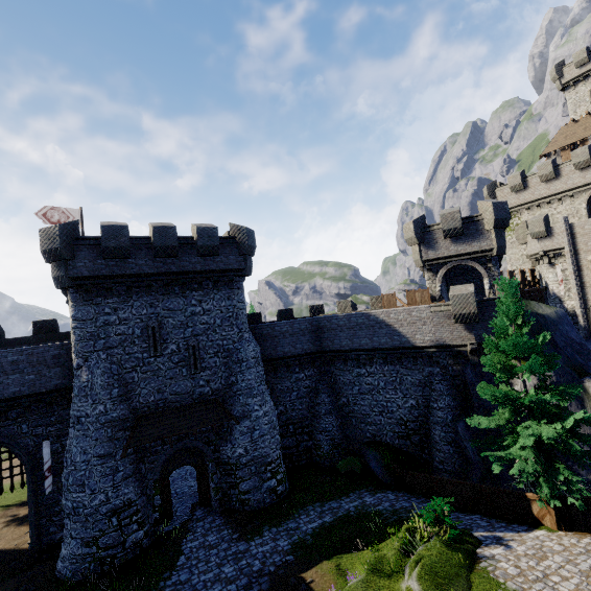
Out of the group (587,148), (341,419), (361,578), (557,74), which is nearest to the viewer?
(361,578)

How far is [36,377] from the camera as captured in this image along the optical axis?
742 inches

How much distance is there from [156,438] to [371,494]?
501 inches

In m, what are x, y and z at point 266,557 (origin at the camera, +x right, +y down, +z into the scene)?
(-1.34, 12.11, 15.93)

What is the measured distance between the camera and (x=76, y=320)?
17683mm

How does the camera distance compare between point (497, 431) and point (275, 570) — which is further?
point (497, 431)

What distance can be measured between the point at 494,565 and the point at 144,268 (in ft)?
65.3

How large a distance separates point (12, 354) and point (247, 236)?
14761 mm

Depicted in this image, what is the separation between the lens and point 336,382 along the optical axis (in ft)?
83.7

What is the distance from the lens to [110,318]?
60.5ft

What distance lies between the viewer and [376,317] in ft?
76.5

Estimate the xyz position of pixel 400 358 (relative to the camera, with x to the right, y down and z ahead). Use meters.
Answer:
(7.13, 4.27, 22.95)

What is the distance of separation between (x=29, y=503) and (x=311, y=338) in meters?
19.0

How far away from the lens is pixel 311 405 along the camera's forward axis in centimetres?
2563

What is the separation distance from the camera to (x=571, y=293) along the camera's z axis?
102 ft

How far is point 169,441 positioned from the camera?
18.4 m

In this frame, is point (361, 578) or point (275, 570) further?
point (275, 570)

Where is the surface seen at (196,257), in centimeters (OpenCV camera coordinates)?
(-612, -238, 2058)

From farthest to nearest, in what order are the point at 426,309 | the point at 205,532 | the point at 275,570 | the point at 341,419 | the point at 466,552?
the point at 341,419 > the point at 426,309 > the point at 205,532 > the point at 275,570 > the point at 466,552

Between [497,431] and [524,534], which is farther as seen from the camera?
[497,431]

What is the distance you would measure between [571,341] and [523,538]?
13.6 meters

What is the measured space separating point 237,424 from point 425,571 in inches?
479

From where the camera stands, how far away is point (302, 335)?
25314mm
